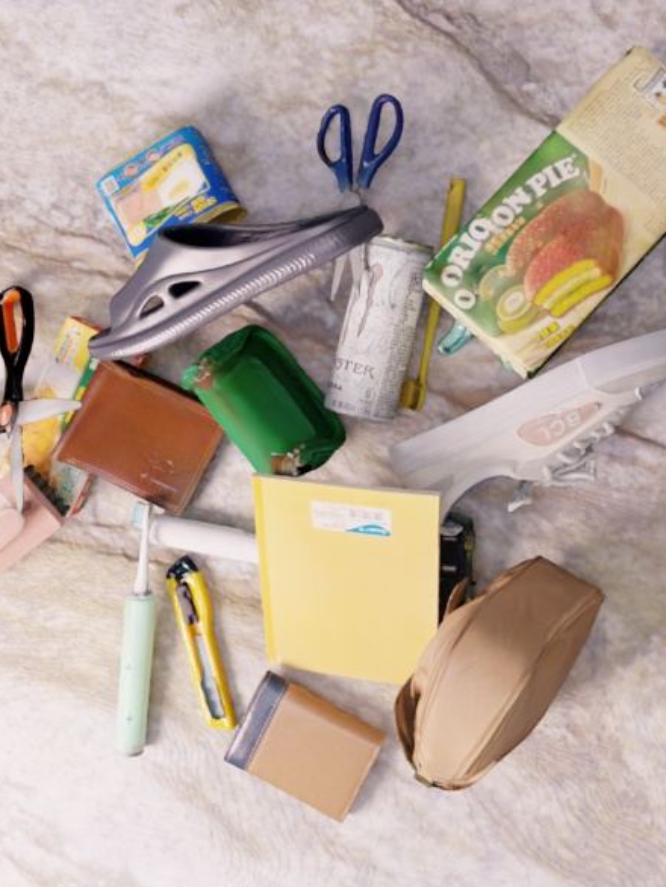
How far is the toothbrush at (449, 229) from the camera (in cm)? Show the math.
Edge pixels: (456, 176), (411, 409)
Real size across the line of sight ≈ 19.1 cm
Size in the image = sqrt((456 - 411)^2 + (409 - 176)^2) = 237 px
Focal length ≈ 1390 px
Distance from the camera = focal length * real size / size in the image = 1390 * 19.1 / 237 = 112.0 cm
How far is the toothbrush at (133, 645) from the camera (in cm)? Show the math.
Edge pixels: (147, 502), (129, 756)
Real size across the line of sight ≈ 21.5 cm
Size in the image = sqrt((147 - 129)^2 + (756 - 502)^2) = 255 px
Distance from the camera = focal length * real size / size in the image = 1390 * 21.5 / 255 = 117.2 cm
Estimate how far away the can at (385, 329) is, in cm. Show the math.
Edge pixels: (397, 237), (360, 418)
Real size across the line of sight ≈ 14.7 cm
Size in the image = sqrt((397 - 360)^2 + (418 - 237)^2) = 185 px
Distance from the camera = focal length * real size / size in the image = 1390 * 14.7 / 185 = 110.4 cm
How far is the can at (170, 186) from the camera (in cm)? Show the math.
Edge pixels: (114, 223), (221, 168)
Real size across the line of sight ≈ 10.0 cm
Size in the image = sqrt((221 - 114)^2 + (223 - 168)^2) = 120 px
Distance from the camera = focal length * real size / size in the image = 1390 * 10.0 / 120 = 115.8 cm
